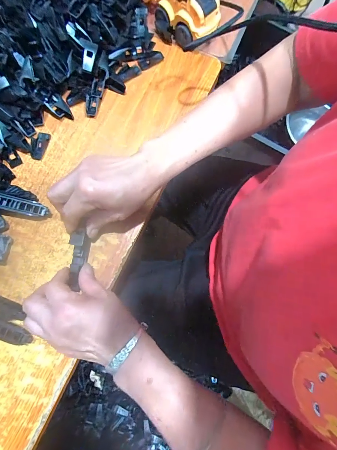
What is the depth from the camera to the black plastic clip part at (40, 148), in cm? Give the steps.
Edges: (44, 132), (33, 159)
Real size across the view ≈ 4.3 cm
Apparent size = √((44 − 33)² + (159 − 132)²) = 29 px
Focal length ≈ 240 px
Depth = focal length × real size ÷ apparent size = 240 × 4.3 ÷ 29 = 35.6 cm
